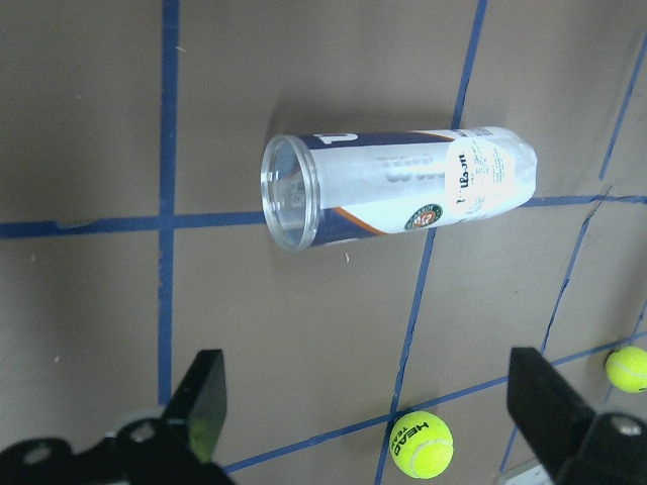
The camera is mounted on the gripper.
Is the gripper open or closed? The gripper is open, with its two fingers spread wide apart.
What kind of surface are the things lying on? They are on a flat greyish-brown surface crossed by blue lines in a grid-like pattern.
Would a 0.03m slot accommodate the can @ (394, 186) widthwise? no
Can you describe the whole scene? A clear plastic tube with a white and dark blue label lies on its side on a greyish-brown surface marked with blue lines. Yellow-green tennis balls are scattered near the bottom and right of the view. Two black gripper fingers reach in from the bottom edge.
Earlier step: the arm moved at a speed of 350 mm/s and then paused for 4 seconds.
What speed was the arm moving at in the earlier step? 350 mm/s
